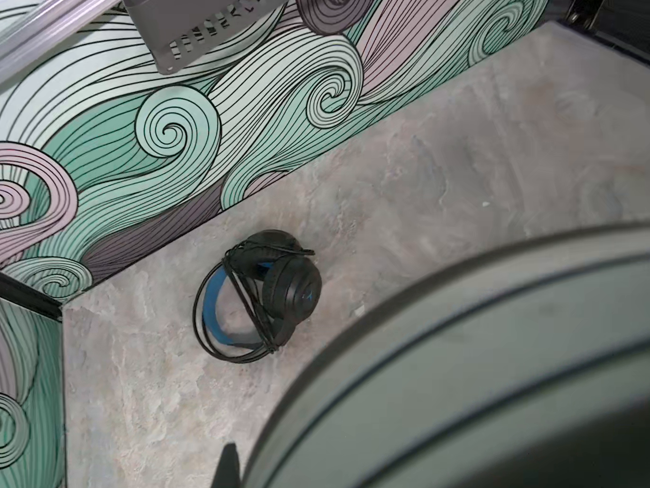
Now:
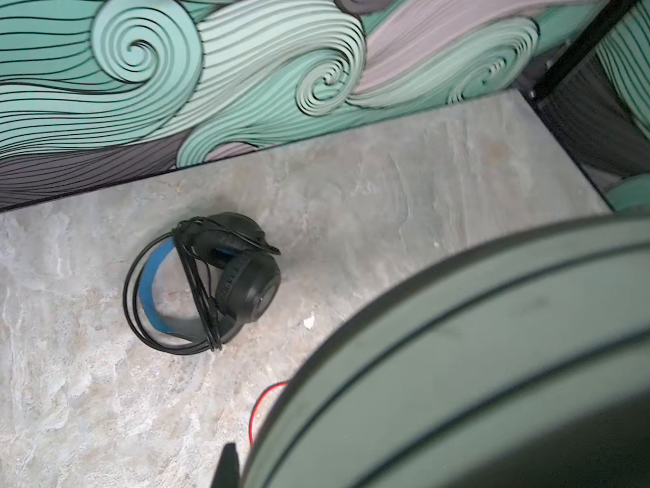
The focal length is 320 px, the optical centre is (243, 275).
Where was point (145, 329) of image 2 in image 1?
[215, 346]
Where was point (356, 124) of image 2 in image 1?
[375, 119]
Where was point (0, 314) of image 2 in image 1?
[110, 357]
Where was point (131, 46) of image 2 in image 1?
[164, 130]
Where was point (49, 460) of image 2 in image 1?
[156, 467]
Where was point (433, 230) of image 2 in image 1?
[479, 191]
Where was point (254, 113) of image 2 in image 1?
[275, 144]
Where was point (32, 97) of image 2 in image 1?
[107, 190]
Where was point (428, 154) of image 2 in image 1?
[457, 121]
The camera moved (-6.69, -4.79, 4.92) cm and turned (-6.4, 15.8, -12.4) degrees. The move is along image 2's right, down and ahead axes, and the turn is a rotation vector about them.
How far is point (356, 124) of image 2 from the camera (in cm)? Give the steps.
Same point in image 1: (375, 119)
Lens distortion: small, but non-square pixels can throw off triangulation
Depth by eye ≈ 61.8 cm
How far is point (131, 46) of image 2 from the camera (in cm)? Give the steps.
Same point in image 1: (164, 130)
Lens distortion: small, but non-square pixels can throw off triangulation
Depth by eye ≈ 41.1 cm
